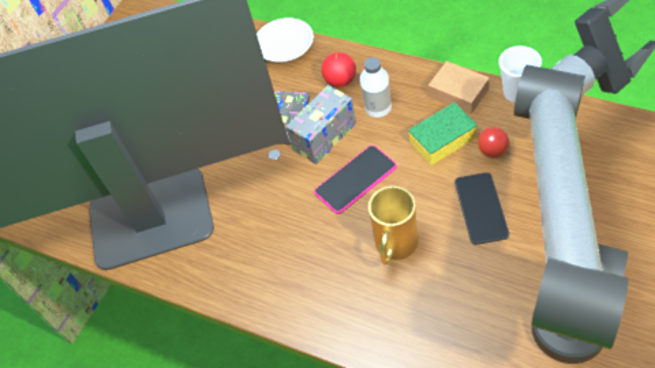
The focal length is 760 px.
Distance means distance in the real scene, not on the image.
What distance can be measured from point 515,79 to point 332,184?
1.276 ft

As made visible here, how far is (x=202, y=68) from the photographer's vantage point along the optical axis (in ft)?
3.819

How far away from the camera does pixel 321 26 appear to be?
8.296 feet

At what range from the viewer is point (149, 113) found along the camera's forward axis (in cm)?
121.0

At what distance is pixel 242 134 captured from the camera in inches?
51.38

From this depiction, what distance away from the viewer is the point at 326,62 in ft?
4.946

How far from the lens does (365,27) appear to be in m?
2.497

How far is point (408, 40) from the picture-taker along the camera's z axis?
2438 mm

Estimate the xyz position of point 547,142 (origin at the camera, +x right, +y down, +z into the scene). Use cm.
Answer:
(32.0, -6.0, 109.5)

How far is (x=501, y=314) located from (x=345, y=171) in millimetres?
390

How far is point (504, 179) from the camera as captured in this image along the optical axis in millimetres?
1366

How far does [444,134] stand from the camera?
1.392 metres

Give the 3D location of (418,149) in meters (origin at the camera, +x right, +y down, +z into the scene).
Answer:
(0.170, -0.065, 1.417)

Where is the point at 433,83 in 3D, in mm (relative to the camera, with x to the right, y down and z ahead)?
(206, -195, 1469)
